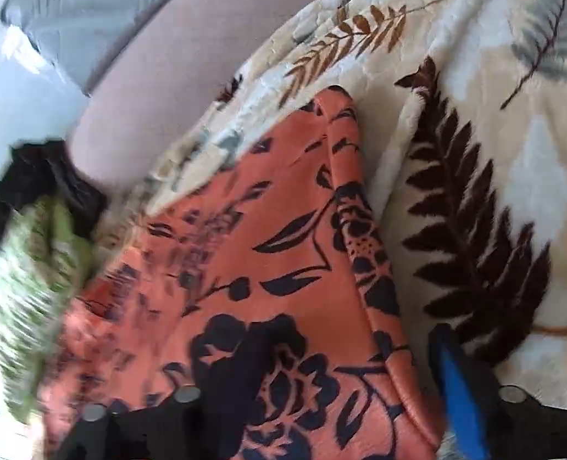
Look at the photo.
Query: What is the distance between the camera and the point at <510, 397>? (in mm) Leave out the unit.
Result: 61
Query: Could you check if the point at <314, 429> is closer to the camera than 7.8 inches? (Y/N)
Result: Y
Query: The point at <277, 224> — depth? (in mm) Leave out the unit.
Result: 171
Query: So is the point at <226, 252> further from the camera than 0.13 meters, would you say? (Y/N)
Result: Y
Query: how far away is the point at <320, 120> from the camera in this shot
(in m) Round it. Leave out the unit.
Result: 0.21
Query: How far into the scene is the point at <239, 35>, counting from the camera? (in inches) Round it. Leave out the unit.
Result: 16
